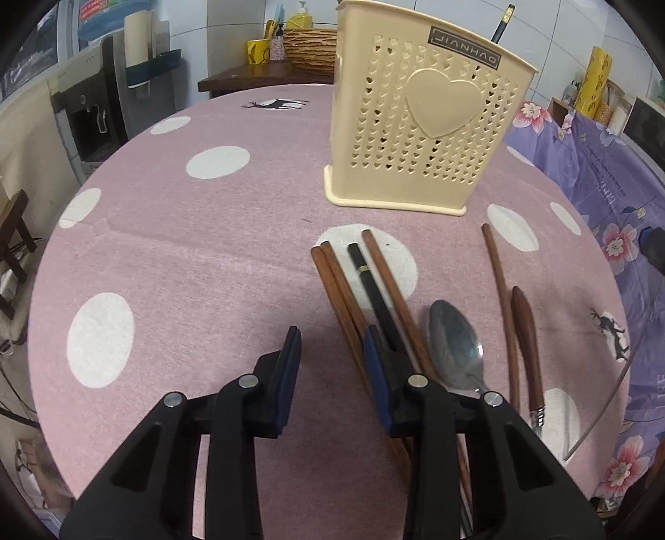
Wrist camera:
Q1. Say the depth of pixel column 513, row 334. Use centimetres.
A1. 13.8 cm

Q2. Say the depth of pixel column 306, row 429. Use centimetres.
A2. 10.3 cm

Q3. Say the depth of pixel column 326, row 51. Use centimetres.
A3. 46.9 cm

